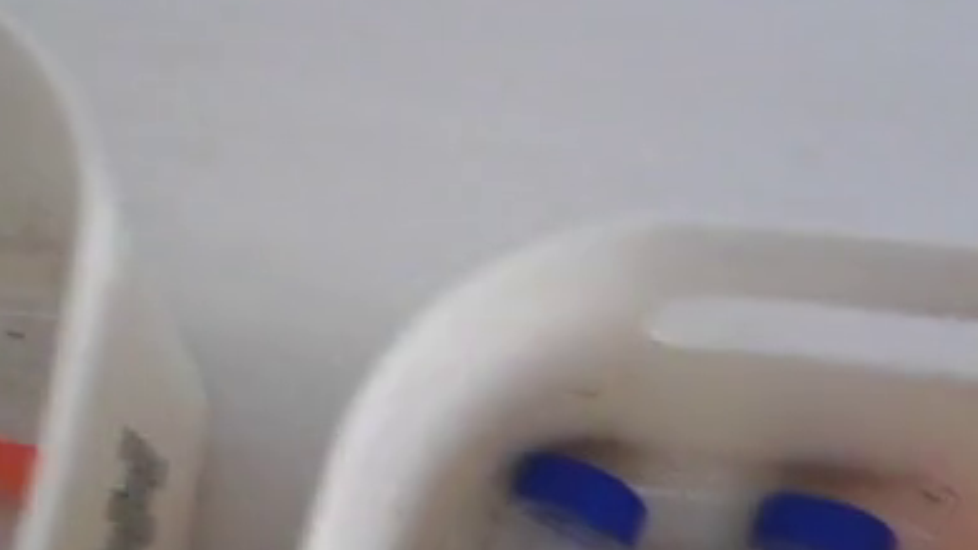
> Can you estimate how long the blue cap located at <575, 498> is?
[A] 2.1 cm
[B] 3.5 cm
[B]
> Need depth of the blue cap located at <575, 498> from the camera.
[A] 45.2 cm
[B] 30.0 cm
[C] 20.0 cm
[B]
